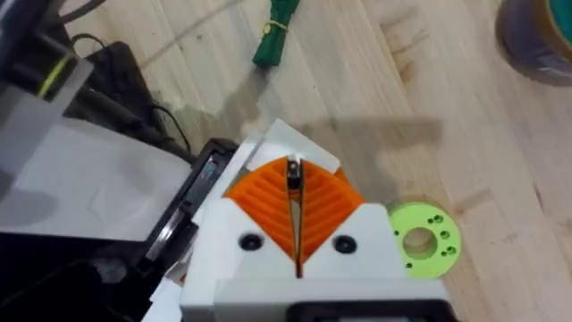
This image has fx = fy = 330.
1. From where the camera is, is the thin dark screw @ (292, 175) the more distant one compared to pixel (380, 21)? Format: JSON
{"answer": false}
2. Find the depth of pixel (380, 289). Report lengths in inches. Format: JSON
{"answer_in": 3.8}
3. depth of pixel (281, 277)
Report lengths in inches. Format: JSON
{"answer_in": 4.0}
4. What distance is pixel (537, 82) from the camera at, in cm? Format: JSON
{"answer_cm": 35.0}
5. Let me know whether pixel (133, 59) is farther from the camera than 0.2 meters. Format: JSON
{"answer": true}
